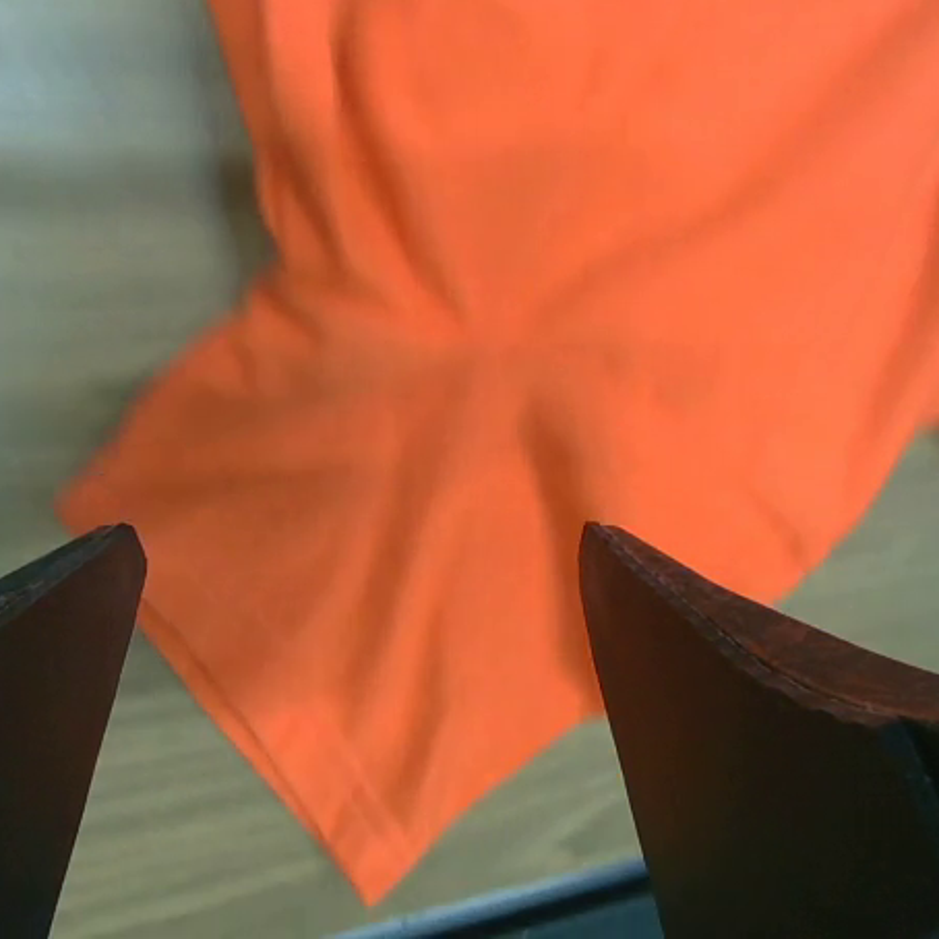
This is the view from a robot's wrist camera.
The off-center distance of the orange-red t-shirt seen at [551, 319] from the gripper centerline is 1.9 in to the right.
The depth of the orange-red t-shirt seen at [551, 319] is 8.1 in.
